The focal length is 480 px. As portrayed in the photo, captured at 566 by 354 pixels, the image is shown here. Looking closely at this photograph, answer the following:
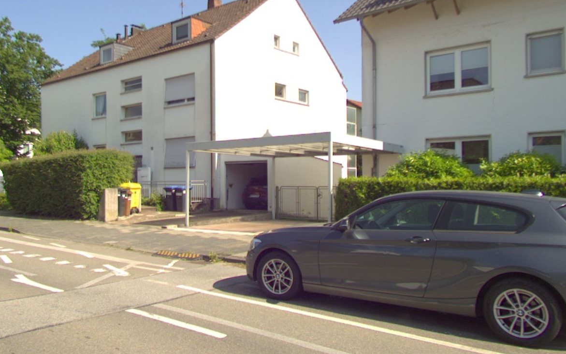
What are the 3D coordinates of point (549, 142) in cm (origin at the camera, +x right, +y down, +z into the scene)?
(651, -83, 1305)

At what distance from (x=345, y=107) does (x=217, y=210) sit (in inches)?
659

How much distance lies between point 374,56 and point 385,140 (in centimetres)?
345

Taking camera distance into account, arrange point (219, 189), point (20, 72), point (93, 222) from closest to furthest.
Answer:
1. point (93, 222)
2. point (219, 189)
3. point (20, 72)

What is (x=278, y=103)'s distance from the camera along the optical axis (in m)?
25.5

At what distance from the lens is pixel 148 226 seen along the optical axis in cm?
1279

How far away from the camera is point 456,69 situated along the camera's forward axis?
15.9 m

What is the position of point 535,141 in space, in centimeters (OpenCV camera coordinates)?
(627, -88, 1319)

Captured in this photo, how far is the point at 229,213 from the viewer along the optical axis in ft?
56.4

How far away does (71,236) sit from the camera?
10623 millimetres

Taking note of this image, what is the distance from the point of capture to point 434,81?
1631 cm

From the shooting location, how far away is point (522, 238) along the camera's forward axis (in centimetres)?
493

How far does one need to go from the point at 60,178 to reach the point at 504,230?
51.9ft

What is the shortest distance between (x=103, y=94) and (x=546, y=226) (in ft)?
84.7

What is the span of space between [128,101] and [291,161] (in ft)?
34.4

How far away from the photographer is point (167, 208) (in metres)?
18.5

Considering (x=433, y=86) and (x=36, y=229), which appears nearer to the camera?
(x=36, y=229)

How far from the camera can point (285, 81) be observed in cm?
2615

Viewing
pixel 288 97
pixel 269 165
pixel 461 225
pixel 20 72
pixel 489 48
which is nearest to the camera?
pixel 461 225

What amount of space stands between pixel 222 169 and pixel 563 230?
17552 mm

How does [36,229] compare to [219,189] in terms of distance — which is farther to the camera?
[219,189]

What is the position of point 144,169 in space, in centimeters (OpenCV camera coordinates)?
(-694, -39, 2339)

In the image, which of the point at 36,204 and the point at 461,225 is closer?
the point at 461,225
